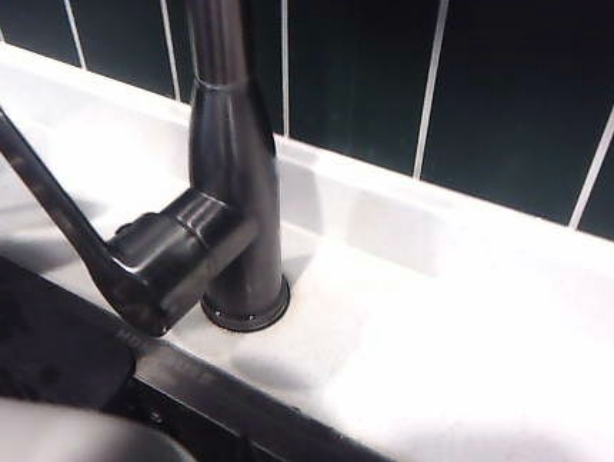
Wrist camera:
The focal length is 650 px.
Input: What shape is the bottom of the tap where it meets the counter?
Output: It is round, like a cylinder with a ring at its base.
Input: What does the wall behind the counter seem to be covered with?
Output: It seems to be covered with glossy ceramic tiles separated by pale grout lines.
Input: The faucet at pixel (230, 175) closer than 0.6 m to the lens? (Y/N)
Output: Y
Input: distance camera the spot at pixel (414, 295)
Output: About 0.364 m.
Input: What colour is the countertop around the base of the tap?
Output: White
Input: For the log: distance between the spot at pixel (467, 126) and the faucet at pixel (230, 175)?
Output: My estimate is 0.117 m.
